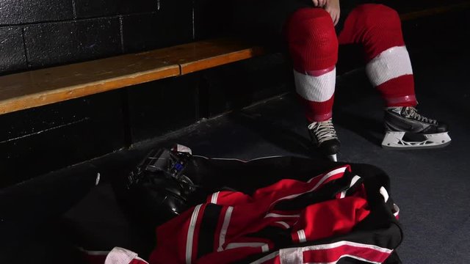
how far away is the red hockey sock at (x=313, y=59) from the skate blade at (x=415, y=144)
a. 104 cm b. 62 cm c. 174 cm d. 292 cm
b
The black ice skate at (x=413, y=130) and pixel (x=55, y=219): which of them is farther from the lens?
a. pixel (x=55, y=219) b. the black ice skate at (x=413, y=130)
b
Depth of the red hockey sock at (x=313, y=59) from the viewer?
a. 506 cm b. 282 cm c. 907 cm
b
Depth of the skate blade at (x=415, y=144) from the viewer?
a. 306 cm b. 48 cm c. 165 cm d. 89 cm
a
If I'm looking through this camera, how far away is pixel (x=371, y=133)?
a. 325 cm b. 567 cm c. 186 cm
a
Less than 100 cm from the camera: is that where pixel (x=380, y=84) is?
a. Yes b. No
b
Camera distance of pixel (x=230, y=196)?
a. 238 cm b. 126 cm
a
